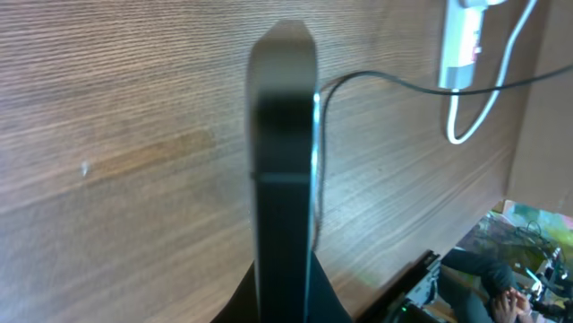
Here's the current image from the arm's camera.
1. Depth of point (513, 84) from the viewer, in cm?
58.8 cm
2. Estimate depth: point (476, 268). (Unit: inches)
60.5 in
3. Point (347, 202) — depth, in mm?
352 mm
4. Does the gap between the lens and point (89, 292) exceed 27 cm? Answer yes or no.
no
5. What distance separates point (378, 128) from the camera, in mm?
350 mm
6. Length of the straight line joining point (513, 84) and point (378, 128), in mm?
443 mm
